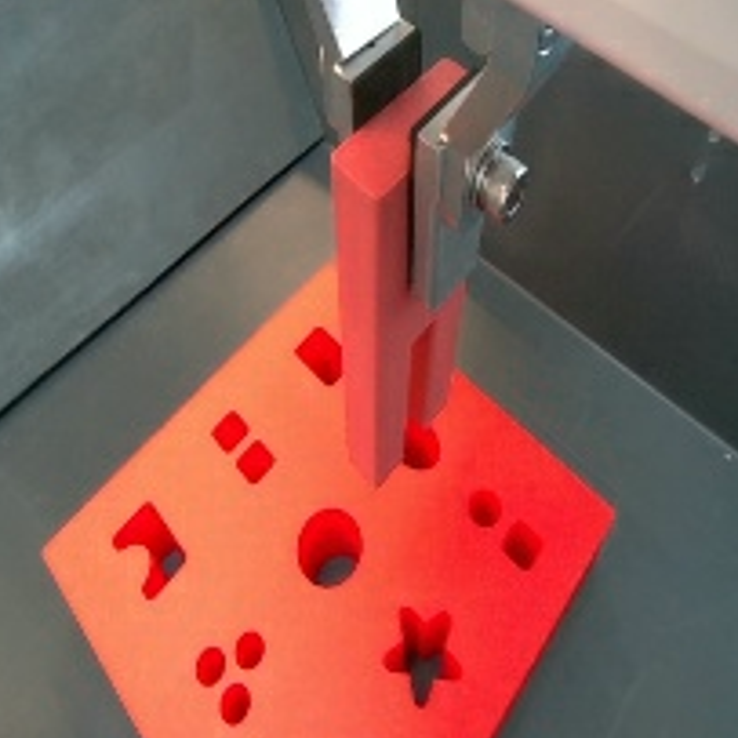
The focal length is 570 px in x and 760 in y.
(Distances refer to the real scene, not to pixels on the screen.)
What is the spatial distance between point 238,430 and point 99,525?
0.288 ft

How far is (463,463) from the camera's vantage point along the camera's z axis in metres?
0.328

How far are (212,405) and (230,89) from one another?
0.261 metres

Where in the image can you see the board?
[325,685]

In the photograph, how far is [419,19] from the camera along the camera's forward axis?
0.428 m

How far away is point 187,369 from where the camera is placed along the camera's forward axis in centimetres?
43.4

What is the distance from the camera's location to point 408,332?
158 mm

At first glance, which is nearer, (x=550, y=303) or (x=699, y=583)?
(x=699, y=583)

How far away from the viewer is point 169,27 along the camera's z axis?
1.608 ft

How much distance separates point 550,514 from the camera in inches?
12.19

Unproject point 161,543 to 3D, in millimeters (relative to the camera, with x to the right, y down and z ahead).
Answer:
(-128, 81, 353)

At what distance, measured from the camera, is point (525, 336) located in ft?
1.412

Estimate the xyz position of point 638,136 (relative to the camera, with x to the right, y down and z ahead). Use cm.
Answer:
(16.9, -11.0, 35.1)

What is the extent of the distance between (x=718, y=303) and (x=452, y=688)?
244 millimetres

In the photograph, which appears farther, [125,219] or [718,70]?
[125,219]

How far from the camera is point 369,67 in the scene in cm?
12.3

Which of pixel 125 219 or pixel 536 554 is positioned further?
pixel 125 219

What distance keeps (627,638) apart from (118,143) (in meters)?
0.461
